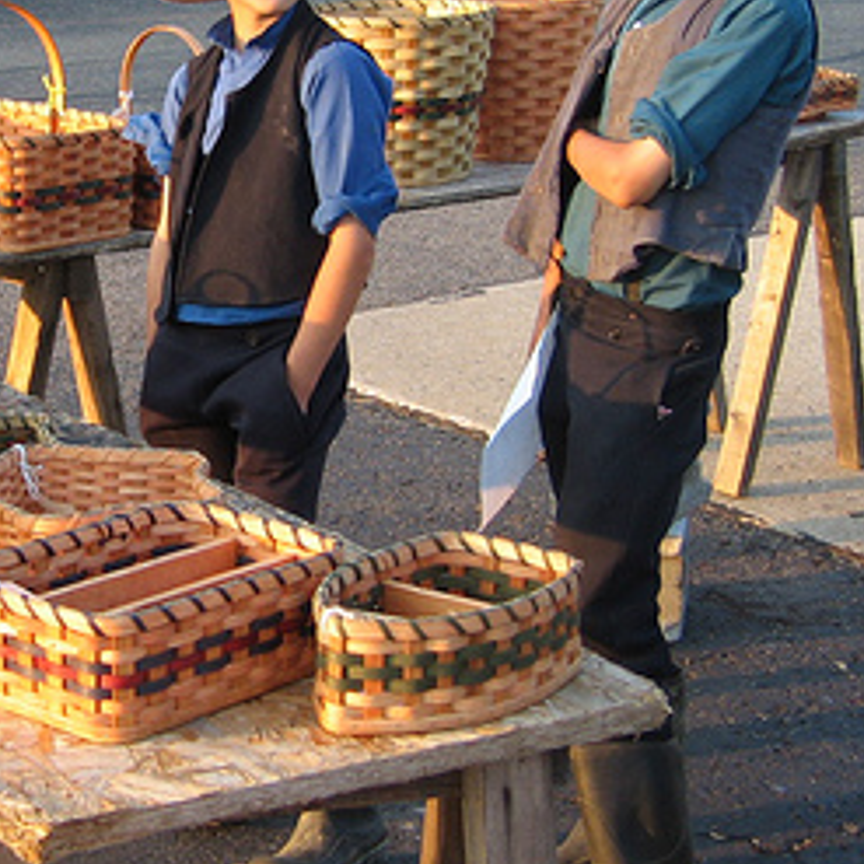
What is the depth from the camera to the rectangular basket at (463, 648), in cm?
242.4
